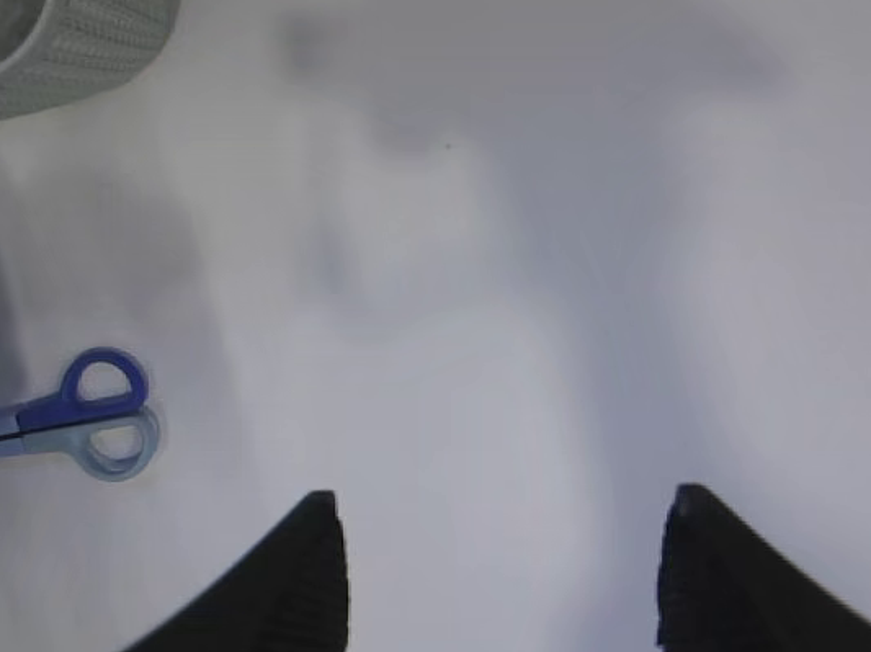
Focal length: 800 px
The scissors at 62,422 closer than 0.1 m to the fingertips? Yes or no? No
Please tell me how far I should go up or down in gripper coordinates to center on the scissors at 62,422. Down: 0.090 m
